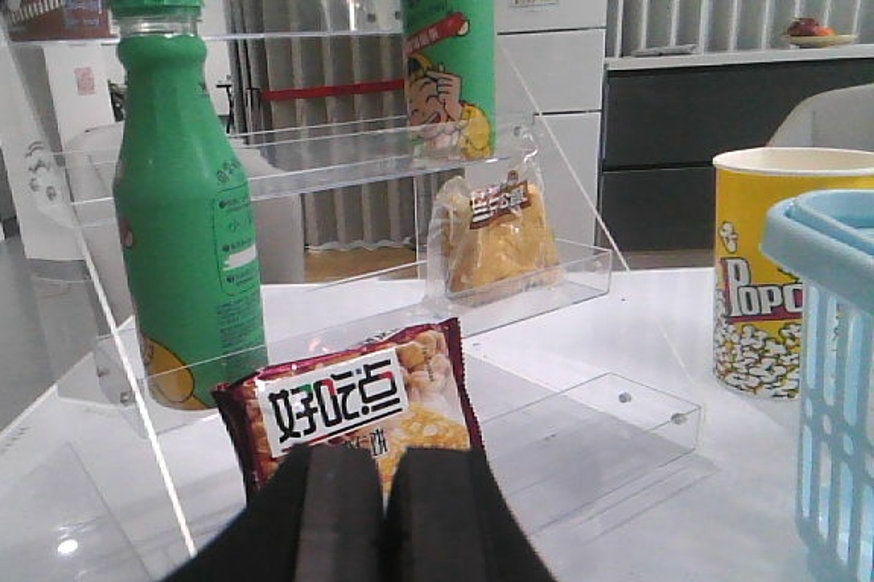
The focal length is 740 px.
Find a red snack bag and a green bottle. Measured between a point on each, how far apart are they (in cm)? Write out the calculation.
Red snack bag: pixel (356, 403), depth ~ 37.3 cm
Green bottle: pixel (186, 227), depth ~ 35.1 cm
Gap across the image ~ 11.6 cm
Depth gap = 37.3 - 35.1 = 2.2 cm
Total distance = sqrt(gap across the image**2 + depth gap**2) = sqrt(11.6**2 + 2.2**2) = 11.8 cm
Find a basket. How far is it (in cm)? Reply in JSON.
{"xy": [829, 242], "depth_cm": 30.3}
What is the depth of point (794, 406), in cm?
56.9
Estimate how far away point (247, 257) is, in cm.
37.6
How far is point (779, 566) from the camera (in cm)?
40.1
